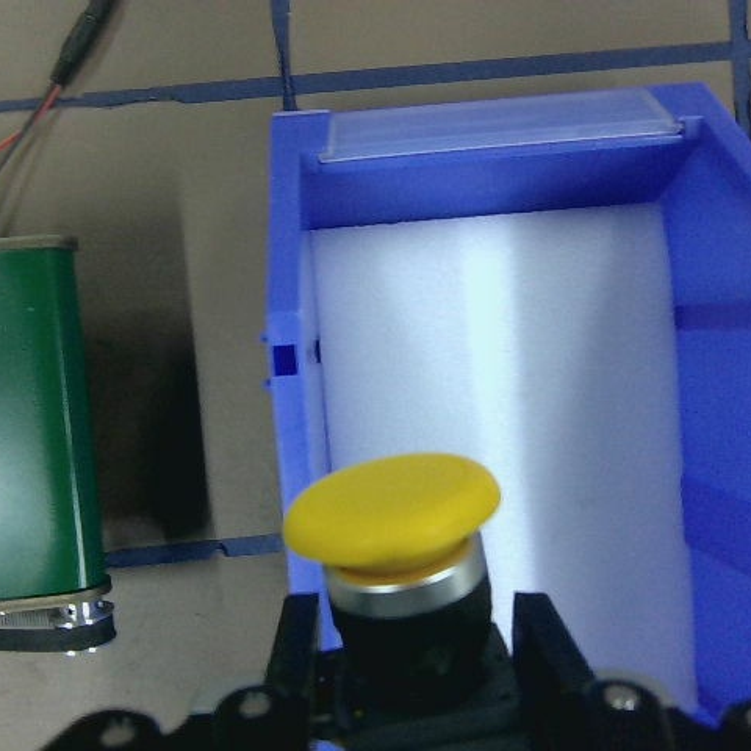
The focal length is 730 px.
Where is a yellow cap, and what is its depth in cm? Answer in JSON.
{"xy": [393, 515], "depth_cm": 12.9}
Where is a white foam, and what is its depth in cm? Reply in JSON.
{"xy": [507, 343], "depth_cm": 35.5}
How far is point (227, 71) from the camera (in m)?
0.376
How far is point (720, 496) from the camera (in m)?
0.326
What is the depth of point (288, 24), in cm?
37.5
